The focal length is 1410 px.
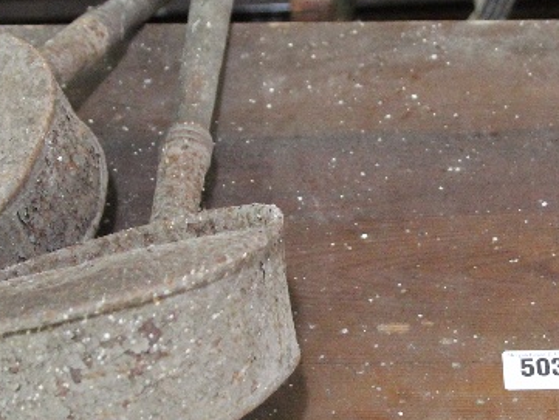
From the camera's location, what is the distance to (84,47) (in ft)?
3.71

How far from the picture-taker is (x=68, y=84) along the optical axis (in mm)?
1199

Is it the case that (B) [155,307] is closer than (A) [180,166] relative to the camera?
Yes

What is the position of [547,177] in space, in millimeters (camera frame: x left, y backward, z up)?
(-210, -1100, 26)

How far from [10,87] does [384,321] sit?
315mm

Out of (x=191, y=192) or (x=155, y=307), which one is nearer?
(x=155, y=307)

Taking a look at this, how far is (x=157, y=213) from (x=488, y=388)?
0.26 meters

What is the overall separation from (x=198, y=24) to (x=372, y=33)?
0.16 m

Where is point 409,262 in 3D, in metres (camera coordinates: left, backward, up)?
(-0.10, -1.04, -0.04)

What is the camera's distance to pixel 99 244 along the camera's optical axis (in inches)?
36.2

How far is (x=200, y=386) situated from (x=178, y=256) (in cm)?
8

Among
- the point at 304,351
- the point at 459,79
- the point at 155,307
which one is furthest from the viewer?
the point at 459,79

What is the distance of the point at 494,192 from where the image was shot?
1.09 meters

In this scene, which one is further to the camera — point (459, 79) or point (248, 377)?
point (459, 79)

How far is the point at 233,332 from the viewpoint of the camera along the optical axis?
82 centimetres

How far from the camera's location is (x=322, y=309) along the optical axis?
1021 millimetres

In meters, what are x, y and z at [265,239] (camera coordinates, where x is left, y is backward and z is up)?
(0.01, -0.84, -0.02)

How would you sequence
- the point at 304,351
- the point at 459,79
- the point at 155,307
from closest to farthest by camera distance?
the point at 155,307 < the point at 304,351 < the point at 459,79

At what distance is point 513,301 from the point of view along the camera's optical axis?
1.01m

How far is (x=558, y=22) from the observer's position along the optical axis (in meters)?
1.25

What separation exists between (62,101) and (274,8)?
3.17ft

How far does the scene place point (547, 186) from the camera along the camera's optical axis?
3.59 ft

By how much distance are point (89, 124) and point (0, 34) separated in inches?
5.1
